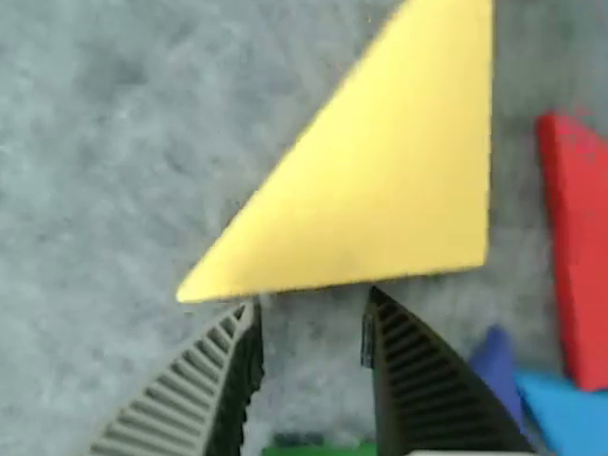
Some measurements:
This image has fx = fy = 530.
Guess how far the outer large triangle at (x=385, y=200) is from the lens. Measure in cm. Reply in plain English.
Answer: It's roughly 11.0 centimeters from the lens.
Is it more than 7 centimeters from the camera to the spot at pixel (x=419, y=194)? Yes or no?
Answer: yes
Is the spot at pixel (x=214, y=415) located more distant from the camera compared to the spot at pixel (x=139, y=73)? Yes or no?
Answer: no
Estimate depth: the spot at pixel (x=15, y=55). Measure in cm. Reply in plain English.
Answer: 10.8 centimeters.
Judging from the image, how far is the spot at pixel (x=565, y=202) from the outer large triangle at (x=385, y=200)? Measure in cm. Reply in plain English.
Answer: approx 4.3 centimeters
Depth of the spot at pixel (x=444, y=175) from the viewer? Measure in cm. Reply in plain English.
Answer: 11.1 centimeters or so.
